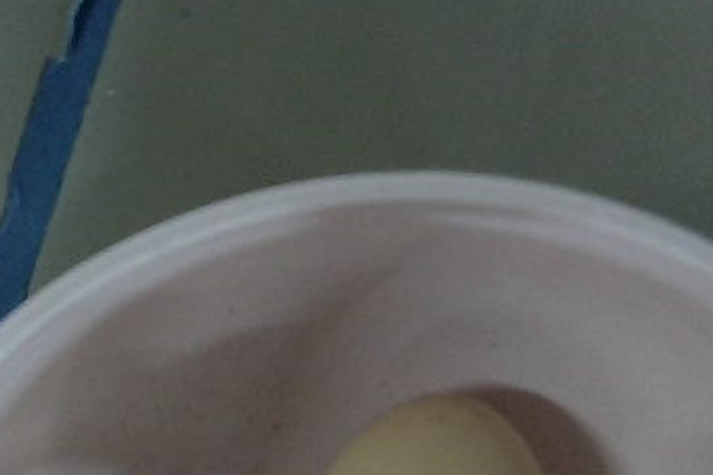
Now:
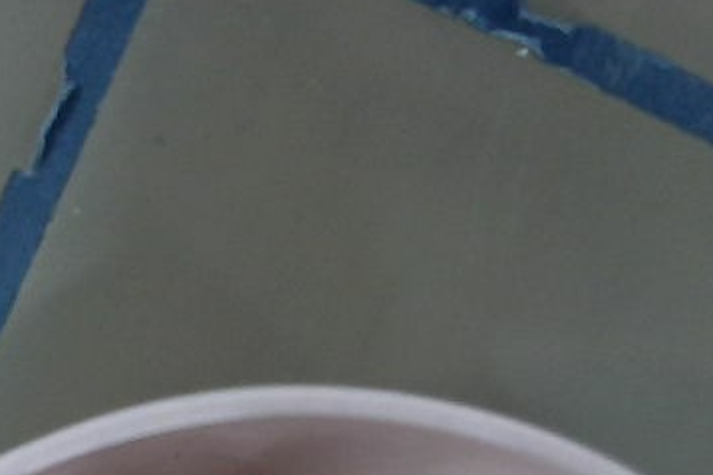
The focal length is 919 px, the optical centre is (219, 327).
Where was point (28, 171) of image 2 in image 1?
[62, 58]
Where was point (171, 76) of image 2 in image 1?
out of view
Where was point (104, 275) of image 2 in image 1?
[144, 152]
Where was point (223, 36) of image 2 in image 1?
out of view
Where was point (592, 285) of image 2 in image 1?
[628, 114]
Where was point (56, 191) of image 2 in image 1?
[90, 74]
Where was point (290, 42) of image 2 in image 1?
out of view
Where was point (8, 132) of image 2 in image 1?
[39, 20]
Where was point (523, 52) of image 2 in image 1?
out of view
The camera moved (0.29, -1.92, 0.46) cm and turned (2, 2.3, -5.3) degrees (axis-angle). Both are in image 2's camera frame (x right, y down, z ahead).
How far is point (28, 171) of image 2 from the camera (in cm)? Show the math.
In image 1: (62, 58)
Lens distortion: small
Without the rotation = (62, 58) rotated by (-2, -2.3, 5.3) degrees = (50, 76)
Shift in y = 76 - 171 = -95 px
Pixels from centre = 76 - 327 = -251 px
Depth = (focal length * move down - pixels from centre * move ahead) / shift = (919 * (-1.92) - (-251) * 0.46) / (-95) = (-1764.48 - (-115.46)) / (-95) = -1649.02 / (-95) = 17.4 cm
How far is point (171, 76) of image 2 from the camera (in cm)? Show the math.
In image 1: out of view, so can't triangulate
Depth by eye ≈ 16.7 cm
